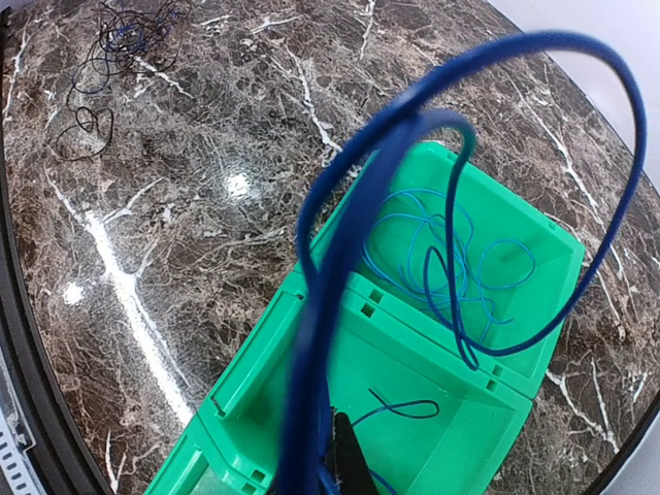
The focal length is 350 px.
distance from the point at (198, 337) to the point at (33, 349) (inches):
6.9
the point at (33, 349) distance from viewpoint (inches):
9.6
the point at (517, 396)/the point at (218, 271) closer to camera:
point at (517, 396)
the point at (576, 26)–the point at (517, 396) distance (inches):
19.5
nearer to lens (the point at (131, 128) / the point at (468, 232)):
point at (468, 232)
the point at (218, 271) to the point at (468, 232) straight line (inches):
8.1
